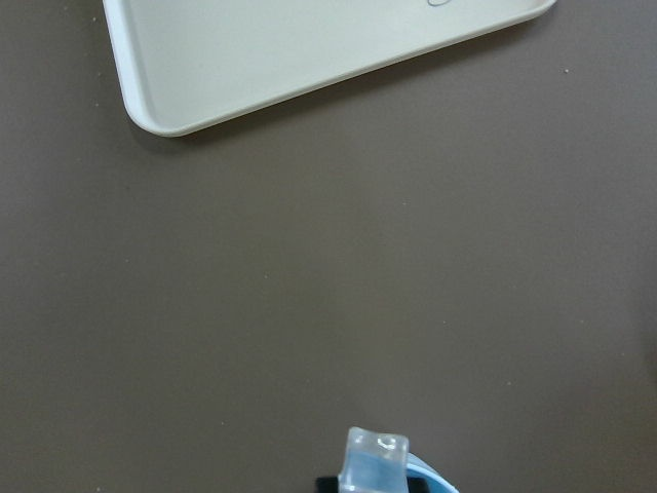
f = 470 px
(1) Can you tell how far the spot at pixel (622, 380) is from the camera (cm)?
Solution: 26.1
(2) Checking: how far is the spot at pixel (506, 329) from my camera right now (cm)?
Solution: 27.4
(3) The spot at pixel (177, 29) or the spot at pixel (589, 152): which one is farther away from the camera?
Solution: spot at pixel (177, 29)
